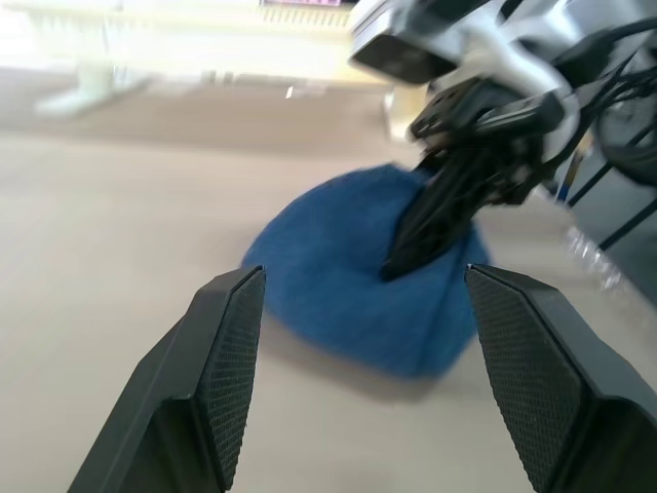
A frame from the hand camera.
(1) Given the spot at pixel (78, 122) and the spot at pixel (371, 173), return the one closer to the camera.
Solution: The spot at pixel (371, 173)
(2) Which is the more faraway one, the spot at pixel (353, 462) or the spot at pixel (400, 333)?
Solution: The spot at pixel (400, 333)
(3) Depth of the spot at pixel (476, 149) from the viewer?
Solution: 17.7 cm
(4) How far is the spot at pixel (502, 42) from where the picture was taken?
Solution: 16.5 cm
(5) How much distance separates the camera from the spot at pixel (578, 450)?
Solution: 6.1 cm
